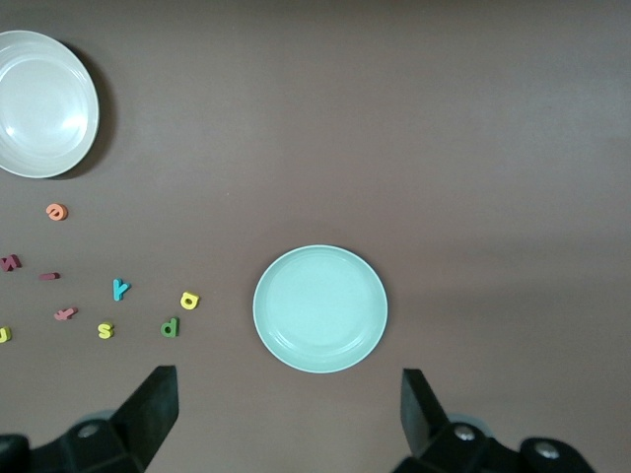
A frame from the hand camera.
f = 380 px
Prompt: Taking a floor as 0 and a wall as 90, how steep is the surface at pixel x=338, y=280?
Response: approximately 3°

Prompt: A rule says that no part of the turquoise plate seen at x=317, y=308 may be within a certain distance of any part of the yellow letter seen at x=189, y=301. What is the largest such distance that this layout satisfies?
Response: approximately 3.6 in

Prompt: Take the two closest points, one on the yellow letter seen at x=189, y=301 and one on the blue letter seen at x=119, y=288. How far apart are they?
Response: approximately 3.3 in

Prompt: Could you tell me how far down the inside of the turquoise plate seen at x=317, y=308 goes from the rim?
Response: approximately 0.7 in

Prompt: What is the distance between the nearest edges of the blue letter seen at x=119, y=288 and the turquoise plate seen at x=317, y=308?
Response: approximately 7.9 in

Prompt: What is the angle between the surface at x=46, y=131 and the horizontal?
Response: approximately 0°

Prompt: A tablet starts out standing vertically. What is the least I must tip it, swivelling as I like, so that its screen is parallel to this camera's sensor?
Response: approximately 80°

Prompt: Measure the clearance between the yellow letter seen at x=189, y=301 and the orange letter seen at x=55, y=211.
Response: approximately 8.4 in

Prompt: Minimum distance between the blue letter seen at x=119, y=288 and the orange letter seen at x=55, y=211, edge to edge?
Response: approximately 4.7 in

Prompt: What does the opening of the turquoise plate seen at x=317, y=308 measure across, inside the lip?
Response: approximately 7.4 in

